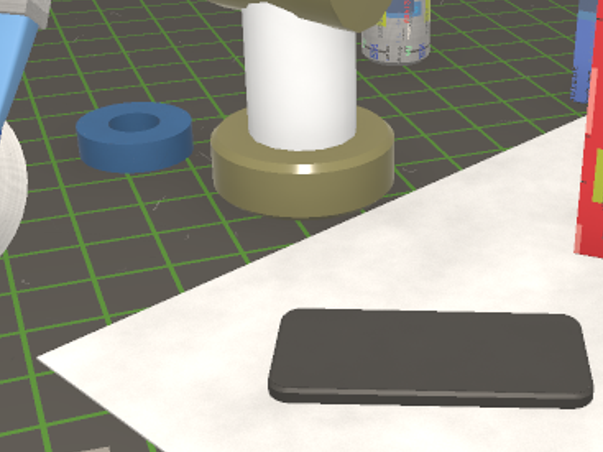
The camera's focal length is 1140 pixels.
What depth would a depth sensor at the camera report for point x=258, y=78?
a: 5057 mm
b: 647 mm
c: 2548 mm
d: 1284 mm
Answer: b
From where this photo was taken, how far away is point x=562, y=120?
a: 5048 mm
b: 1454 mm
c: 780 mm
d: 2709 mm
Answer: c
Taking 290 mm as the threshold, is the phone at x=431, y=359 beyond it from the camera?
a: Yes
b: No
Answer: a
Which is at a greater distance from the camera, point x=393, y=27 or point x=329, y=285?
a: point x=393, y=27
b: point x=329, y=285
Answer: a
